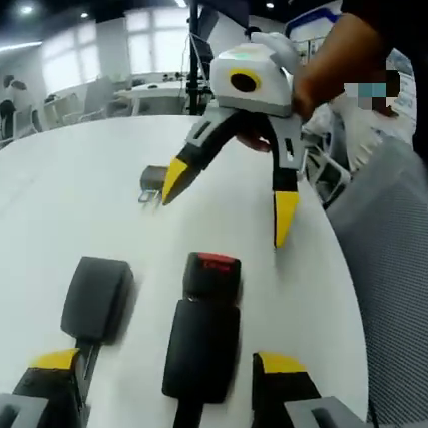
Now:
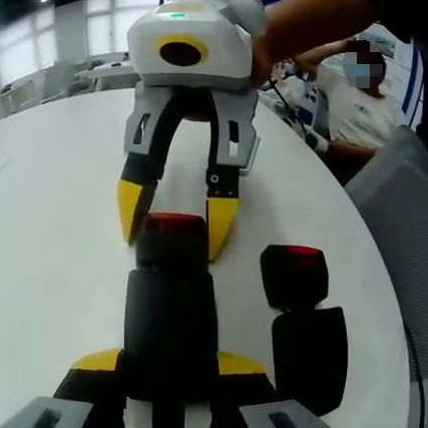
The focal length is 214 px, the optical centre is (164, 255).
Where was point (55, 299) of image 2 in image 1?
[47, 272]
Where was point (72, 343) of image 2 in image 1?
[48, 298]
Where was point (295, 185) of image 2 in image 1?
[262, 207]
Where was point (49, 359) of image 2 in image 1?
[32, 306]
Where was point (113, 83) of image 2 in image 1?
[152, 105]
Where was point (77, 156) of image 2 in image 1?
[89, 178]
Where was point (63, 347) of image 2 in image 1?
[42, 300]
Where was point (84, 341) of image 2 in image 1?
[55, 298]
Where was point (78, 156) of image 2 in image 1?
[89, 178]
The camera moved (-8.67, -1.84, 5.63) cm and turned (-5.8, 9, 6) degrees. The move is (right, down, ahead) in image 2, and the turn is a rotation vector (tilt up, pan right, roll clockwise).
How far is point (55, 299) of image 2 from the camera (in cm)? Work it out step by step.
Same point in image 1: (47, 272)
Lens distortion: too large to triangulate
Depth by eye ≈ 14.5 cm
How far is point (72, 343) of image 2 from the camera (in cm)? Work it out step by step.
Same point in image 1: (48, 298)
Lens distortion: too large to triangulate
Depth by eye ≈ 12.7 cm
